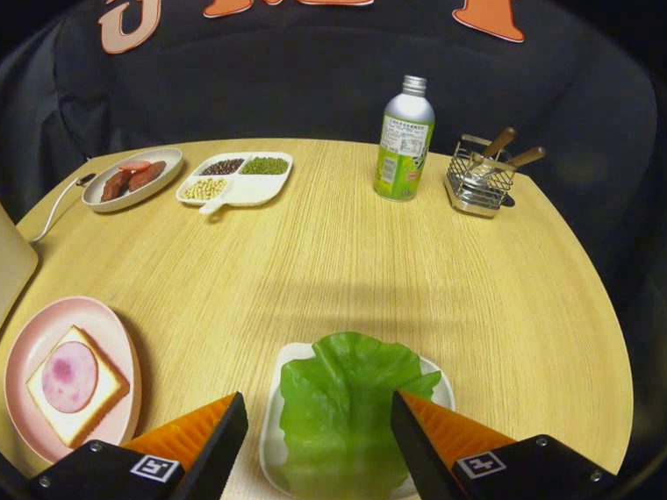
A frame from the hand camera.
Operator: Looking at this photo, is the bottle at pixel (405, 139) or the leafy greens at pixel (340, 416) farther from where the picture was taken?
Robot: the bottle
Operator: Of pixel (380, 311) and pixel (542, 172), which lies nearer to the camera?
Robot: pixel (380, 311)
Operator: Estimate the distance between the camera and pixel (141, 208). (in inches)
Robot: about 14.8 in
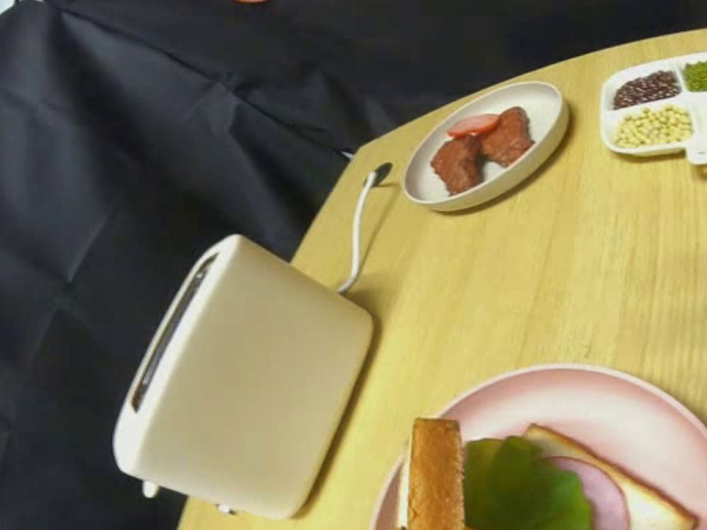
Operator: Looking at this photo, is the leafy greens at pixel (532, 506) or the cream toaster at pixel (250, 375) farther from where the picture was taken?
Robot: the cream toaster
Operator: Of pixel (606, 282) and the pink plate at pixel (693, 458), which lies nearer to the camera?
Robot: the pink plate at pixel (693, 458)
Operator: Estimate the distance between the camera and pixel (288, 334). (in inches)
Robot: about 13.3 in
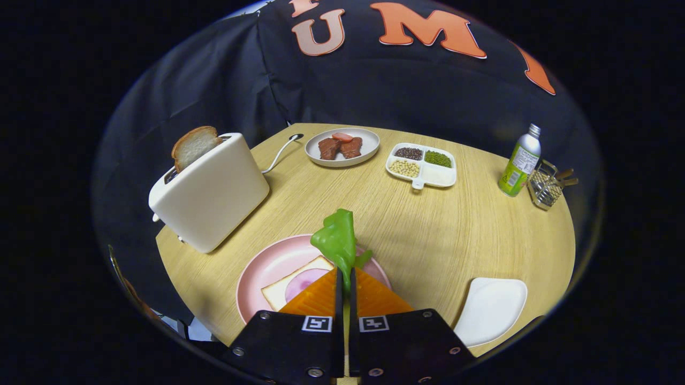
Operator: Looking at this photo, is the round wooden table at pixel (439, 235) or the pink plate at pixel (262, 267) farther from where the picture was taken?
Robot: the round wooden table
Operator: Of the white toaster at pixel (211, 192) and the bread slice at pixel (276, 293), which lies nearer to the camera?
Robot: the bread slice
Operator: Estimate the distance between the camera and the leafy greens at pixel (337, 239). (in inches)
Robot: about 6.1 in
